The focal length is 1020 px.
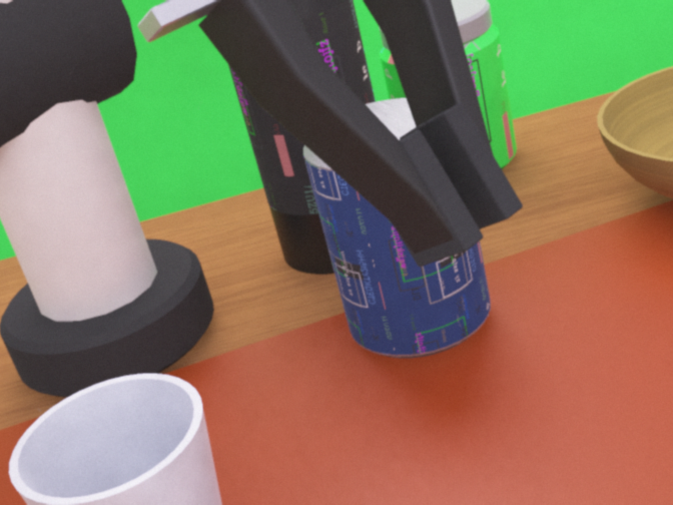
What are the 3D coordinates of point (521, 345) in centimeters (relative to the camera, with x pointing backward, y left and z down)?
(-49.1, -8.9, 4.5)

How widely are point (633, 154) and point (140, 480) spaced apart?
0.327m

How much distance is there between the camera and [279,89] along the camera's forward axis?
296 millimetres

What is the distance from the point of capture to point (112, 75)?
50.8 cm

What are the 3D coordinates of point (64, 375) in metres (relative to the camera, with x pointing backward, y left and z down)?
(-0.528, 0.140, 0.063)

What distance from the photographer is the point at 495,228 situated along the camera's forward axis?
602mm

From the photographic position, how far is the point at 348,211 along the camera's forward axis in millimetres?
465

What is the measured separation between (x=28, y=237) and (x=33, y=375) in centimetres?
7.4

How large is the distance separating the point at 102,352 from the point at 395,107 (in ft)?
0.631

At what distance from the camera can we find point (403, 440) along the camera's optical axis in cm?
44.9

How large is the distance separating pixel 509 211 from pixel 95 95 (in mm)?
269

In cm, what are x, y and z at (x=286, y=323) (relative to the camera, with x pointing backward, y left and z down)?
(-56.3, 2.7, 3.9)

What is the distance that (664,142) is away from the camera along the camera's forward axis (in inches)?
24.33

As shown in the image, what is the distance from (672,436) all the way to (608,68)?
1.926 ft

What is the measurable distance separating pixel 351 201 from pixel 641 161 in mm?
173

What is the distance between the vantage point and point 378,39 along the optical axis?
2.916ft

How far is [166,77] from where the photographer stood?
875 millimetres

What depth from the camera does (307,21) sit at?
0.530 m
